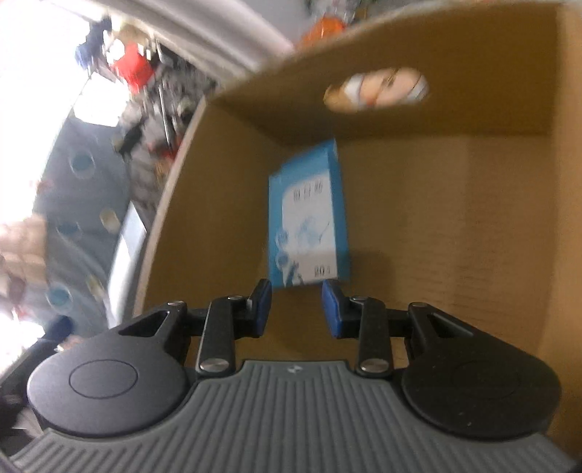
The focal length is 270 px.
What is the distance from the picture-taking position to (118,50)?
161.3 cm

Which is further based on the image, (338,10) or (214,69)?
(214,69)

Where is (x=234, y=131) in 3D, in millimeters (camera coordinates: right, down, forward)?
(-58, -86, 241)

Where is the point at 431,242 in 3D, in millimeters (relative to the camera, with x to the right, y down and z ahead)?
(105, 15, 191)

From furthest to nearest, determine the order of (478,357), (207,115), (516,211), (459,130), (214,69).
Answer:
1. (214,69)
2. (207,115)
3. (459,130)
4. (516,211)
5. (478,357)

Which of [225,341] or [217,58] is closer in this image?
[225,341]

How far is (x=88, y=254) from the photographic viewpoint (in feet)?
5.75

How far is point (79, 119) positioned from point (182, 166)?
2.33 m

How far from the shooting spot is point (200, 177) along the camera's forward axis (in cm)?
21.9

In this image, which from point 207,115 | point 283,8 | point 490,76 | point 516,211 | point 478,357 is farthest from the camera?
point 283,8

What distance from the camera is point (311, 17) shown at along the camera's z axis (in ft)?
3.84

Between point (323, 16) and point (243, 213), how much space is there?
135.4 centimetres

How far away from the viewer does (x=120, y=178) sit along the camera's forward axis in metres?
1.92

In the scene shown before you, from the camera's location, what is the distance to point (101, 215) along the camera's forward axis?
1824 millimetres

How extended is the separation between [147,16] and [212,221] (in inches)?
51.40

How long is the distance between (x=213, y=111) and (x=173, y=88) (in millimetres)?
1381

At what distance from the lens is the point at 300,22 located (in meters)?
1.14

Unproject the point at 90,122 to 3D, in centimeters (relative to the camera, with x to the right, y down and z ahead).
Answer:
(-170.2, -83.8, 167.1)

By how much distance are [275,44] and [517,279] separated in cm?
139.7

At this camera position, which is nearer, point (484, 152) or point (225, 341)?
point (225, 341)

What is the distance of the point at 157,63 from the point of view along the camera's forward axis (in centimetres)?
139.2

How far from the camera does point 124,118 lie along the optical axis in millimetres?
1940

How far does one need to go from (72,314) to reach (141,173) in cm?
139.4
